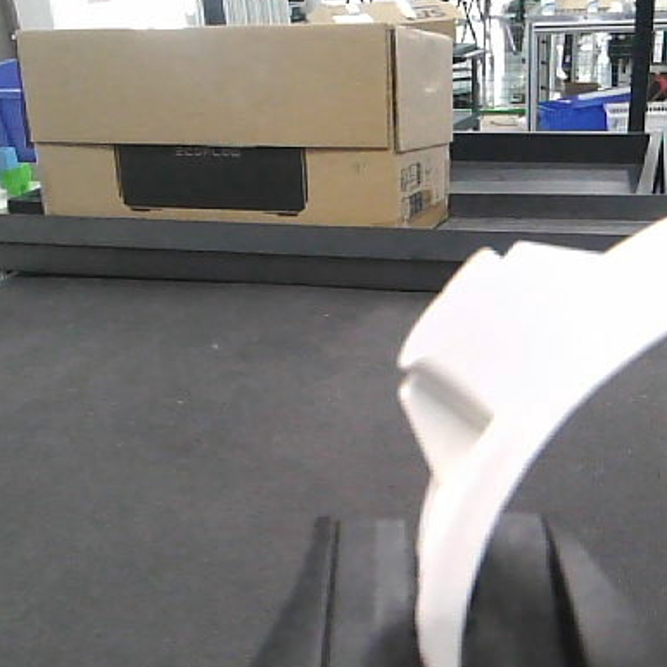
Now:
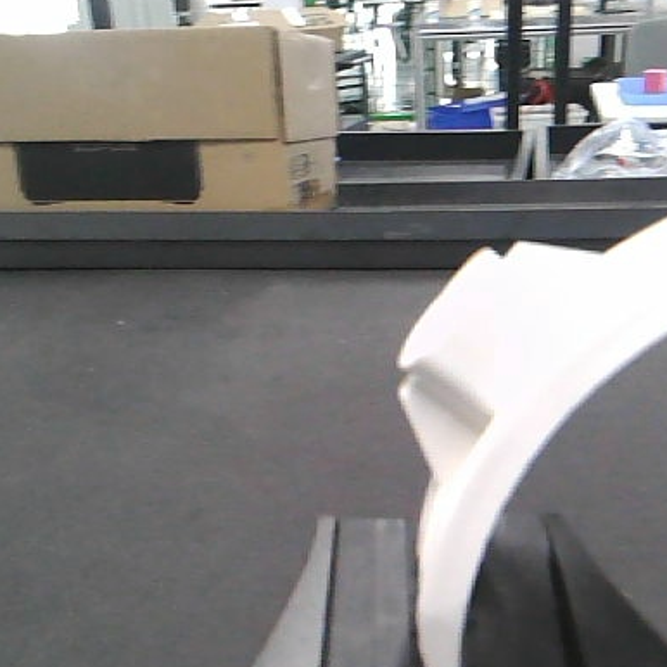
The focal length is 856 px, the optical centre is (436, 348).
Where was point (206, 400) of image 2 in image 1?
[300, 444]
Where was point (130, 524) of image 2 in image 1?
[209, 603]
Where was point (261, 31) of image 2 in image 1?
[377, 29]
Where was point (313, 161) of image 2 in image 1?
[425, 171]
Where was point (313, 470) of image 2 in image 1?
hidden
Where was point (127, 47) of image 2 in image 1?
[234, 45]
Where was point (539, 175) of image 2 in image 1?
out of view
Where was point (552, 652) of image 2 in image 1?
on the gripper
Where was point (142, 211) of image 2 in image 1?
[243, 222]
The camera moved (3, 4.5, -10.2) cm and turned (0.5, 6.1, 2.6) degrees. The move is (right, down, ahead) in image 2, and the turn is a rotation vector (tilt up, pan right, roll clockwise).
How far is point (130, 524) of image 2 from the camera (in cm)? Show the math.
In image 1: (209, 603)
Lens distortion: small
With the camera's turn undone = (209, 603) rotated by (-0.5, -6.1, -2.6) degrees = (120, 633)
Parallax in y = 633 - 524 = 109 px
Pixels from centre = 633 - 348 = 285 px
Depth = (focal length * move down - pixels from centre * move ahead) / parallax = (856 * 4.5 - 285 * (-10.2)) / 109 = (3852 - (-2907)) / 109 = 6759 / 109 = 62.0 cm
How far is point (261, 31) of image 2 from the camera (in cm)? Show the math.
In image 1: (377, 29)
Lens distortion: small
With the camera's turn undone = (377, 29) rotated by (-0.5, -6.1, -2.6) degrees = (270, 38)
Parallax in x = 270 - 261 = 9 px, too small to triangulate
Estimated depth ≈ 99.5 cm
